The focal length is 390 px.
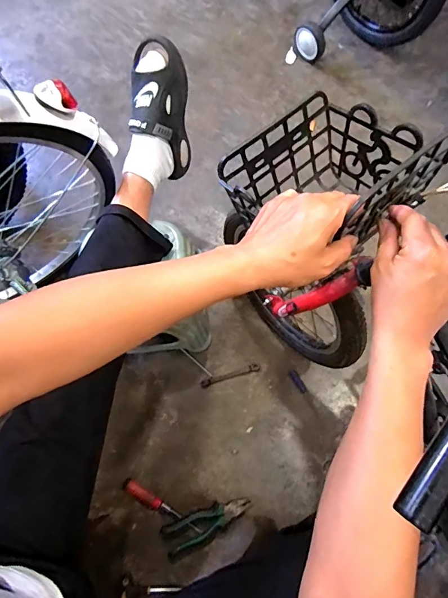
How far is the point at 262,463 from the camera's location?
34.57 inches

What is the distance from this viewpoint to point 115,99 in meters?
1.187

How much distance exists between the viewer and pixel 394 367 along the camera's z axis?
360 millimetres

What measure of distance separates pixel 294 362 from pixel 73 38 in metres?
1.267

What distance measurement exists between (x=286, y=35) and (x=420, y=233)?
46.79 inches

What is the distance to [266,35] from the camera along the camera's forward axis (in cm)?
126.5

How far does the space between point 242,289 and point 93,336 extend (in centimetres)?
13.7

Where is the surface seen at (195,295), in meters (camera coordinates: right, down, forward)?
(-0.025, -0.003, 0.349)

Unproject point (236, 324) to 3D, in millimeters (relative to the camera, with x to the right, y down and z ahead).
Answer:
(30, 64, 979)

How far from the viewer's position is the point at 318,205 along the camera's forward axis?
1.203ft

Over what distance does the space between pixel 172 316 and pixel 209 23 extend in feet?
4.374

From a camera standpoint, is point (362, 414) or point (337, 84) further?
point (337, 84)

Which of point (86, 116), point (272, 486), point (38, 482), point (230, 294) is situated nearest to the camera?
point (230, 294)

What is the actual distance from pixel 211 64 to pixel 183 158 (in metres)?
0.602

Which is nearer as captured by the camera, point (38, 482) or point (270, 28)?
point (38, 482)

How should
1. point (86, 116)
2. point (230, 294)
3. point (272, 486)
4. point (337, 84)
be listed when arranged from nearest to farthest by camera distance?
point (230, 294), point (86, 116), point (272, 486), point (337, 84)

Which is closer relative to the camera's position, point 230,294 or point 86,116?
point 230,294

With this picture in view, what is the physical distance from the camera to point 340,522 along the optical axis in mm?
329

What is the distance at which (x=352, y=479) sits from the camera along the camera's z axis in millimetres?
344

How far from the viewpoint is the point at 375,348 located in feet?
1.233

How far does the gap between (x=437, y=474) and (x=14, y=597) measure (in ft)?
1.477

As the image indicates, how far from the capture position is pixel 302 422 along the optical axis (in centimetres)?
90.9

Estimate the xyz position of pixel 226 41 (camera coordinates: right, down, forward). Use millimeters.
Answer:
(8, -835, 1269)
